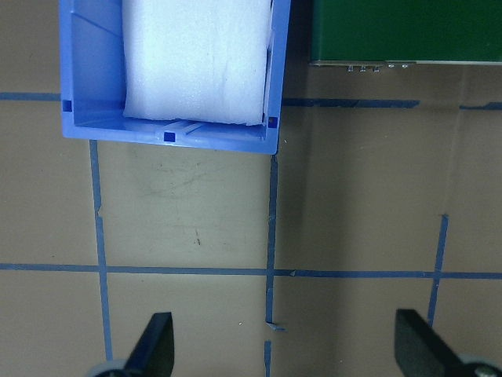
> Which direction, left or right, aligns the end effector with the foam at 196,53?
It's left for the foam at 196,53.
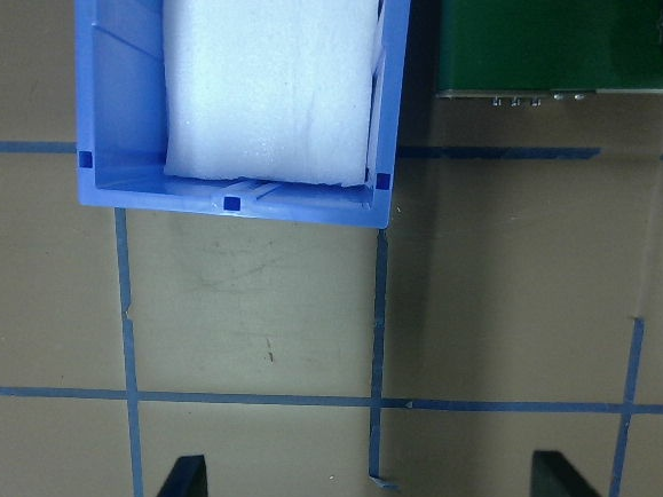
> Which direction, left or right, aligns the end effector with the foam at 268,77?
It's left for the foam at 268,77.
